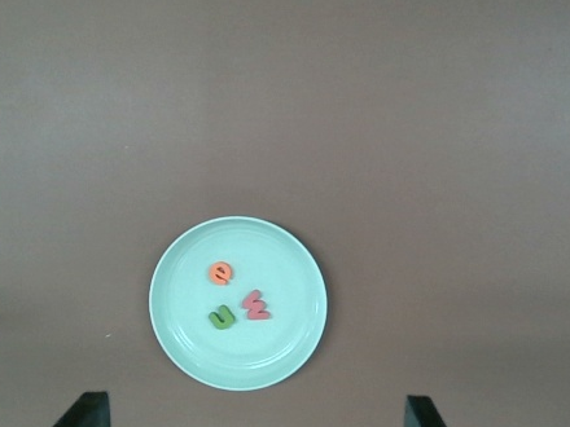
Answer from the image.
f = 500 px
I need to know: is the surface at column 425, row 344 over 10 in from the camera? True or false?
true
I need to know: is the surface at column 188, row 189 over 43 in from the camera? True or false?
false
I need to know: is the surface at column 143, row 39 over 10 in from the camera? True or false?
true
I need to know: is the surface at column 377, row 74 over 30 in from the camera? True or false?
false
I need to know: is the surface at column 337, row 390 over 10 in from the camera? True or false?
true
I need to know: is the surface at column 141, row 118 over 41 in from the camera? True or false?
false
